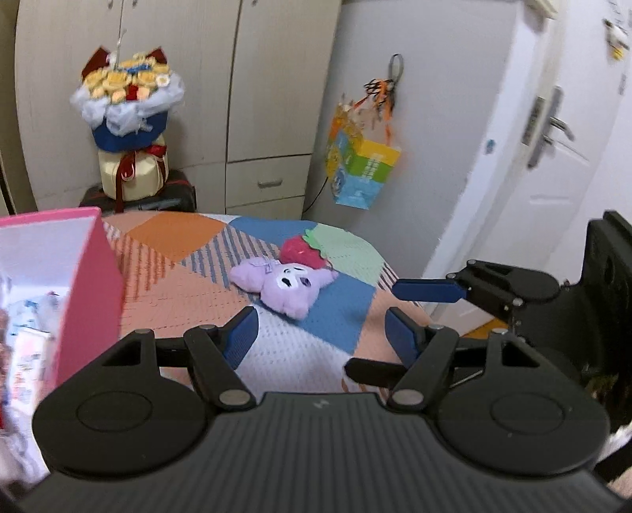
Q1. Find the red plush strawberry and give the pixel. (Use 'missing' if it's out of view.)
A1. (301,249)

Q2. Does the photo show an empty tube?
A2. no

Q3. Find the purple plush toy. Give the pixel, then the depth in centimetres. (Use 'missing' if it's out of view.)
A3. (283,285), 30.4 cm

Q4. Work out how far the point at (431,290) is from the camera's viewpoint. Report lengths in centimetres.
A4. About 20.9 cm from the camera.

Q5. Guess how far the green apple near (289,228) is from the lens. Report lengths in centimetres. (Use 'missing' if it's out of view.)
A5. missing

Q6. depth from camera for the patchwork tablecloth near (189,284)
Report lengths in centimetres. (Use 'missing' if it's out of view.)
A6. That's 32.5 cm.

